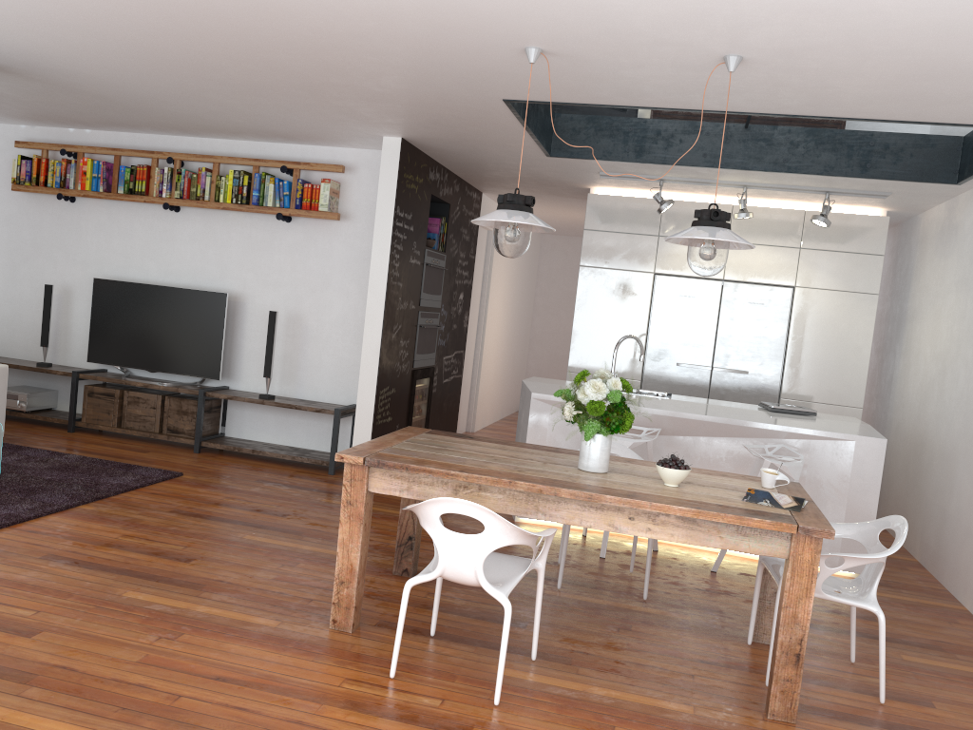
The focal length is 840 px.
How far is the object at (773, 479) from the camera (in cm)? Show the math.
Edge pixels: (760, 479), (789, 479)
Real size ~ 12.5 cm
Size in the image = 789 - 760 = 29 px
Distance = focal length * real size / size in the image = 840 * 12.5 / 29 = 362.1 cm
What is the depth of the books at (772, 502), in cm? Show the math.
Edge pixels: (745, 494), (804, 505)
Real size ~ 24.3 cm
Size in the image = sqrt((804 - 745)**2 + (505 - 494)**2) = 60 px
Distance = focal length * real size / size in the image = 840 * 24.3 / 60 = 340.2 cm
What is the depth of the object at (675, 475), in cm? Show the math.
Edge pixels: (655, 466), (690, 470)
Real size ~ 14.7 cm
Size in the image = sqrt((690 - 655)**2 + (470 - 466)**2) = 35 px
Distance = focal length * real size / size in the image = 840 * 14.7 / 35 = 352.8 cm
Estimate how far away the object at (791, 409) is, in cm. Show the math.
Edge pixels: (758, 405), (817, 414)
Real size ~ 40.1 cm
Size in the image = sqrt((817 - 758)**2 + (414 - 405)**2) = 60 px
Distance = focal length * real size / size in the image = 840 * 40.1 / 60 = 561.4 cm
